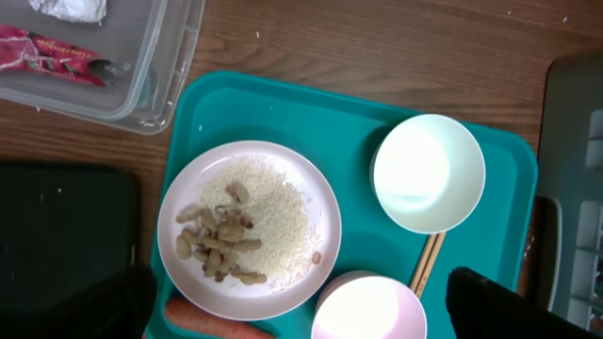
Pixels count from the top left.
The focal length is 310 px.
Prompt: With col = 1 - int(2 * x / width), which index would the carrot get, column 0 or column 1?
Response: column 1

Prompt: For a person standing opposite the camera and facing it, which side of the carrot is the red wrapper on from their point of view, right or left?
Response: right

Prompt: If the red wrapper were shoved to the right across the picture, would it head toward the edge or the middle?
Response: the middle

